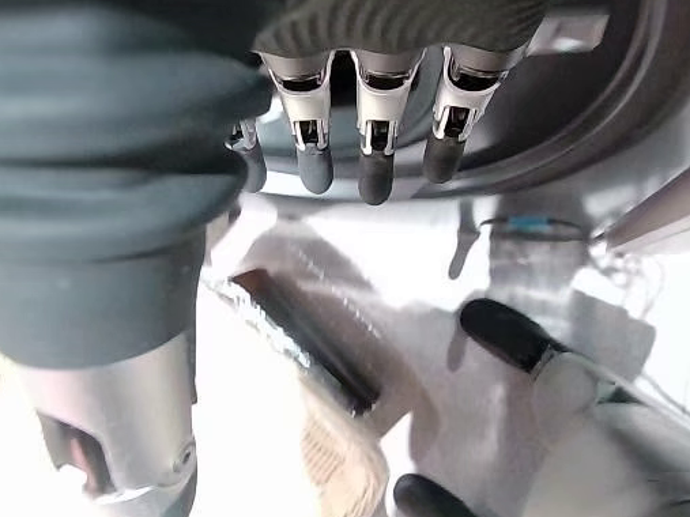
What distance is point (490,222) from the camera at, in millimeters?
approximately 653 millimeters
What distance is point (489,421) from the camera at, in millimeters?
approximately 610 millimeters
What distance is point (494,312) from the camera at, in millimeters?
approximately 606 millimeters
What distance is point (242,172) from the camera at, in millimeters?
approximately 74 millimeters
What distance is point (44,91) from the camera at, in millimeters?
approximately 46 millimeters
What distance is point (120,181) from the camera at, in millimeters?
approximately 55 millimeters
